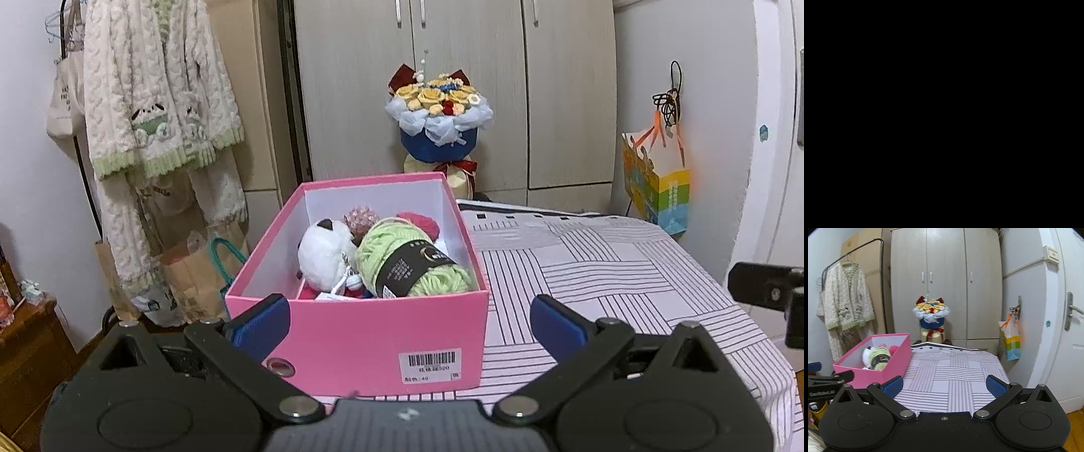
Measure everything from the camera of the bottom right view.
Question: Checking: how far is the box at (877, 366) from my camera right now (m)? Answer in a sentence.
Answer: Measured from the camera, the box at (877, 366) is 0.332 m away.

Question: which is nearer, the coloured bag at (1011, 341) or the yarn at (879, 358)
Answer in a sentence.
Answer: Between the coloured bag at (1011, 341) and the yarn at (879, 358), the lens is nearest to the yarn.

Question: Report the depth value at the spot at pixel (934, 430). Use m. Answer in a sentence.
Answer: The distance from the camera to the spot at pixel (934, 430) is 0.046 m.

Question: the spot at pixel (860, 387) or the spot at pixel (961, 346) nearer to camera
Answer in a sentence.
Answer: Out of the spot at pixel (860, 387) and the spot at pixel (961, 346), closest to the camera is the spot at pixel (860, 387).

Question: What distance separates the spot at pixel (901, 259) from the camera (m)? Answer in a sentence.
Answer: The spot at pixel (901, 259) lies at roughly 0.940 m from the camera.

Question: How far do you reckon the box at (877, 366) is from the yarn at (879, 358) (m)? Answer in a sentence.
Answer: In the real scene, the box at (877, 366) and the yarn at (879, 358) are separated by 0.033 m, point to point.

